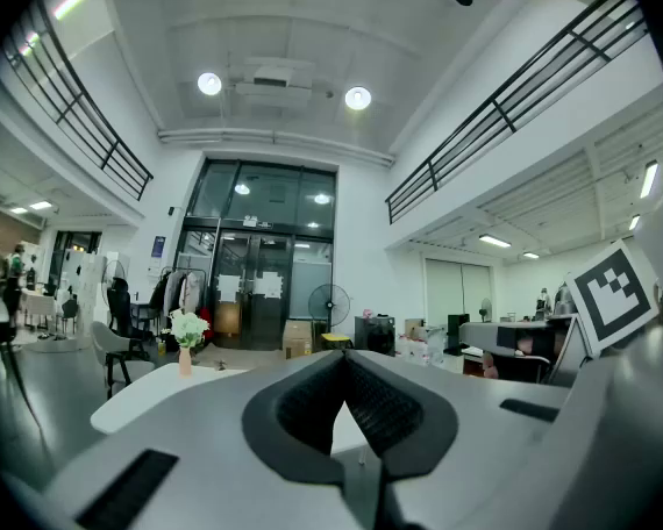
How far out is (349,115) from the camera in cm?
408.7

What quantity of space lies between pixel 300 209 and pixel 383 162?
2906mm

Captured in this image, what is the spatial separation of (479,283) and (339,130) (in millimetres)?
7161

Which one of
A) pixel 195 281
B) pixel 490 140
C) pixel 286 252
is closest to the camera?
pixel 490 140

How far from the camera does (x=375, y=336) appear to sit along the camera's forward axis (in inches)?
123.73

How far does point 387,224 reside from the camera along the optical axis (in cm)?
468.1

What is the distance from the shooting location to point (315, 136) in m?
4.394

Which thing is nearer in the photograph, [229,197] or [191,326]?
[191,326]

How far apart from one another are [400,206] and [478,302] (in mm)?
4652

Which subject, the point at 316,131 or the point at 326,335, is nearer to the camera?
the point at 326,335

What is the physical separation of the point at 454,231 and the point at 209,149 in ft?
22.696

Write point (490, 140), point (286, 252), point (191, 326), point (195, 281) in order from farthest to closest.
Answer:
point (286, 252)
point (195, 281)
point (490, 140)
point (191, 326)

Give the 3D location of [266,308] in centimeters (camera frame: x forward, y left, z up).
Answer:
(390.9, 148.9, -100.0)

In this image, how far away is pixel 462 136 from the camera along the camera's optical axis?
2.364 meters

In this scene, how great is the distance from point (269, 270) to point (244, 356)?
1.964m

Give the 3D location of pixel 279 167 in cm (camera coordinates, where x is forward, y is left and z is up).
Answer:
(473.5, 154.3, 284.0)

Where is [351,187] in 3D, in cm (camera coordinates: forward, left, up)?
(468.9, -55.2, 217.5)

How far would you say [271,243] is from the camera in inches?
165.50

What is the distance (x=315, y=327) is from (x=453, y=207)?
145.35 inches

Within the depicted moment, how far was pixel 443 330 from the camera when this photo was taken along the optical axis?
3.795m

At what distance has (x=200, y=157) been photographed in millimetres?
3897

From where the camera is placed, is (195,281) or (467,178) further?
(195,281)

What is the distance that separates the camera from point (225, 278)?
3.835 meters
